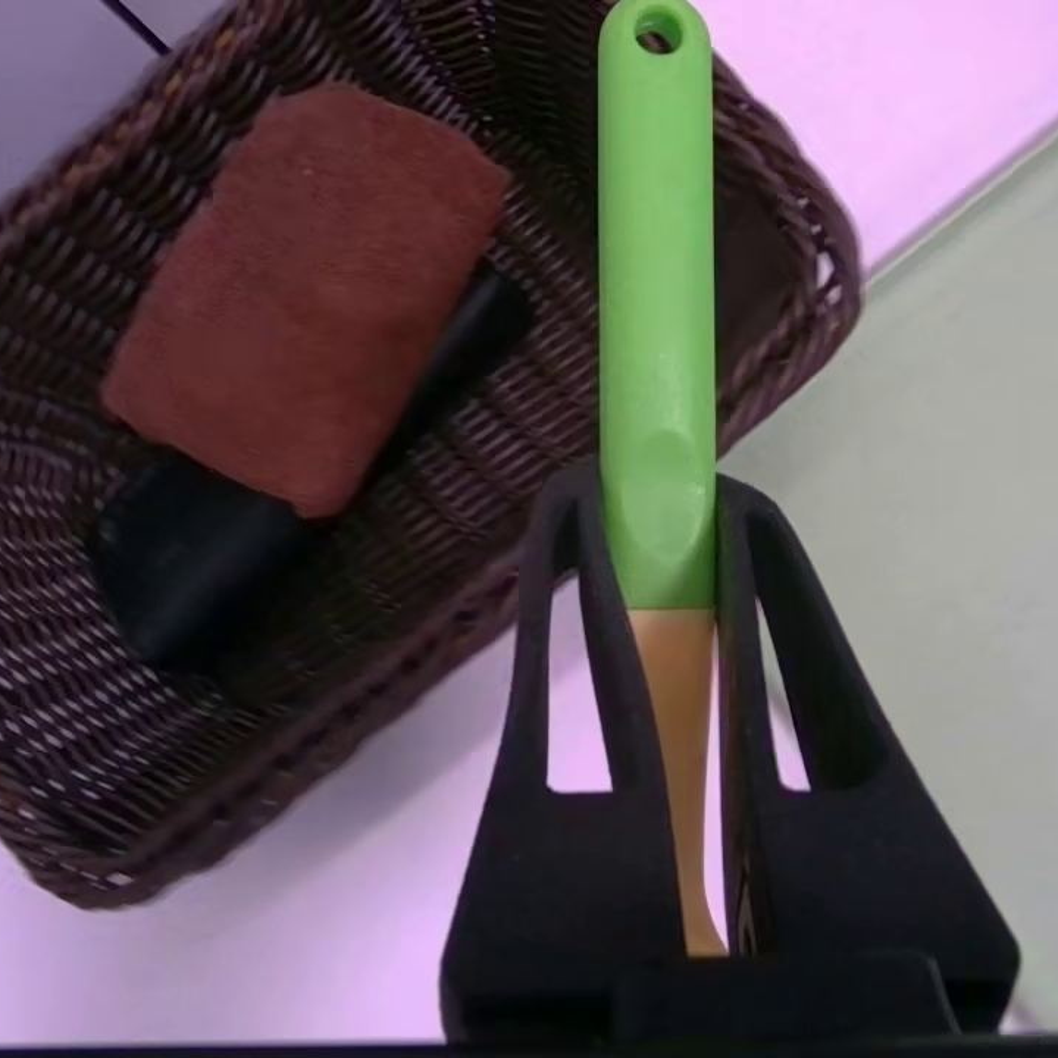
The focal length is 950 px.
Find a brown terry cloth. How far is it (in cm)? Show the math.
Pixel: (304, 288)
Opposite edges: (212, 468), (398, 107)
Span in pixels = √((398 − 212)² + (468 − 107)²) = 406 px
Actual span ≈ 11.8 cm
Depth = focal length × actual span ÷ span in pixels = 950 × 11.8 ÷ 406 = 27.6 cm
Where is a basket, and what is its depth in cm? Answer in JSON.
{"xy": [122, 766], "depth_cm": 30.8}
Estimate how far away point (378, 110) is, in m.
0.271
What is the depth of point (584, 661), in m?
0.344
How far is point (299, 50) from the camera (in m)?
0.294
